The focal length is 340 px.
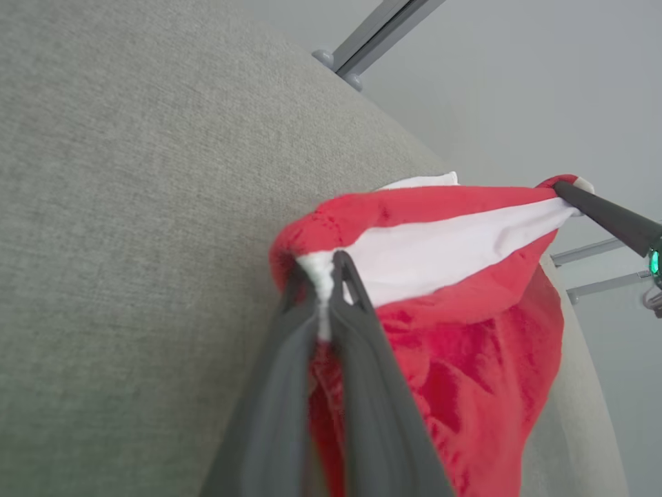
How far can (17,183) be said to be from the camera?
96mm

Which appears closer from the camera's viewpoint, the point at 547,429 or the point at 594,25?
the point at 547,429

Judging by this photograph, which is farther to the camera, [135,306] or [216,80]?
[216,80]

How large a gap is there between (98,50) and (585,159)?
3.006 ft

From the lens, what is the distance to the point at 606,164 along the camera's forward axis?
75.4cm

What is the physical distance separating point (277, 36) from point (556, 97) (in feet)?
1.96

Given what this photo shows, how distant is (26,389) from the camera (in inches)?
3.29

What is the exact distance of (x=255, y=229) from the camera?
14.8 cm

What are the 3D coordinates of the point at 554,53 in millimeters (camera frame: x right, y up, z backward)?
(362, 317, -526)

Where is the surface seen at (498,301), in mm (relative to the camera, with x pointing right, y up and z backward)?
(94, -30, -189)

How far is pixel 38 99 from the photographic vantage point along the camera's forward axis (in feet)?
0.35

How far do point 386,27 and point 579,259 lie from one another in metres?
1.06

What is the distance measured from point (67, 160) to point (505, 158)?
813mm

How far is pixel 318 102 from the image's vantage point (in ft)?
0.75

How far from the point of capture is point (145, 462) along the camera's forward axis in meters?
0.10

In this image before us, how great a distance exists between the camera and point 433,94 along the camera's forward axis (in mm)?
602

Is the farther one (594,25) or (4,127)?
(594,25)
